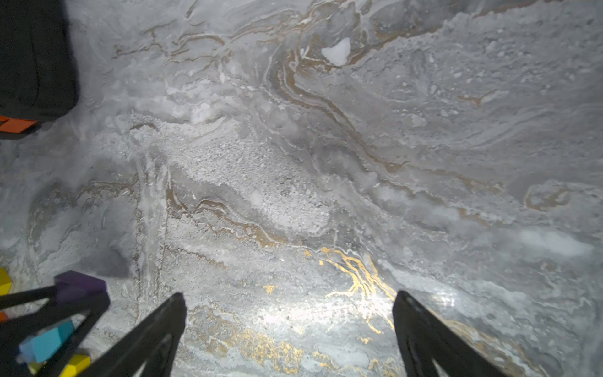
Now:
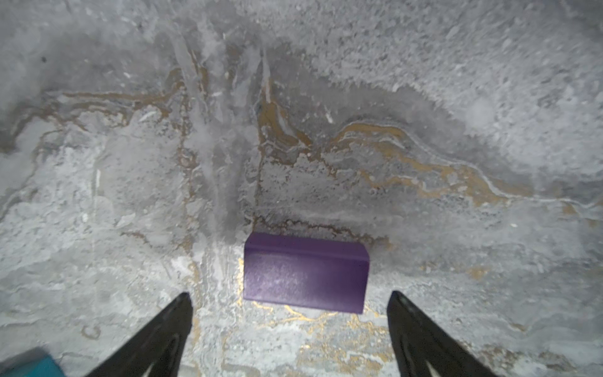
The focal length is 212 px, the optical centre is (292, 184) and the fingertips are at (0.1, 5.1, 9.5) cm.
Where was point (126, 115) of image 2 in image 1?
[117, 192]
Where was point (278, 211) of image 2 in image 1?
[174, 243]
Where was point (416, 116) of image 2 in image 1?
[229, 198]
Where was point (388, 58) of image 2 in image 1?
[215, 171]
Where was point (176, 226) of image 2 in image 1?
[132, 248]
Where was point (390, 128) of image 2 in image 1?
[219, 203]
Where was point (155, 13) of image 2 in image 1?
[131, 150]
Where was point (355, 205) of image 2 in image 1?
[207, 242]
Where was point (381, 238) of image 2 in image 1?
[220, 262]
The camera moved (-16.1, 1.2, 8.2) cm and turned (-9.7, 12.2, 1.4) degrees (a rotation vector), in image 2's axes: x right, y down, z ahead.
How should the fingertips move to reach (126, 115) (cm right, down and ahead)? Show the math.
Match in image 1: (117, 192)
Lens distortion: small
With the camera's turn undone = (117, 192) rotated by (9.7, -12.2, -1.4) degrees = (21, 159)
Disparity in x = 21 - 126 = -105 px
Pixels from centre = 21 - 292 = -271 px
Depth = (focal length * move right - pixels from centre * move ahead) / disparity = (212 * (-16.1) - (-271) * 8.2) / (-105) = (-3413.2 - (-2222.2)) / (-105) = -1191 / (-105) = 11.3 cm
Right of the camera ~ -8.9 cm
Down from the camera ~ -3.4 cm
Offset = (right, down, depth) - fingertips = (-8.9, -3.4, 11.3) - (0.1, 5.1, 9.5) = (-9.0, -8.5, 1.8) cm
Would closing now pinch that exact spot? no
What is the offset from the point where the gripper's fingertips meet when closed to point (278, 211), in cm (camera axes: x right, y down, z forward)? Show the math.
Match in image 1: (174, 243)
Lens distortion: small
With the camera's turn undone = (174, 243) rotated by (9.7, -12.2, -1.4) degrees = (113, 216)
Disparity in x = 113 - 278 = -165 px
Pixels from centre = 113 - 292 = -179 px
Depth = (focal length * move right - pixels from centre * move ahead) / disparity = (212 * (-16.1) - (-179) * 8.2) / (-165) = (-3413.2 - (-1467.8)) / (-165) = -1945.4 / (-165) = 11.8 cm
Right of the camera = (x - centre x) * depth / focal length = (278 - 292) * 11.8 / 212 = -0.8 cm
Down from the camera = (y - centre y) * depth / focal length = (211 - 184) * 11.8 / 212 = 1.5 cm
Offset = (right, down, depth) - fingertips = (-0.8, 1.5, 11.8) - (0.1, 5.1, 9.5) = (-0.9, -3.6, 2.3) cm
Would closing now pinch that exact spot? no
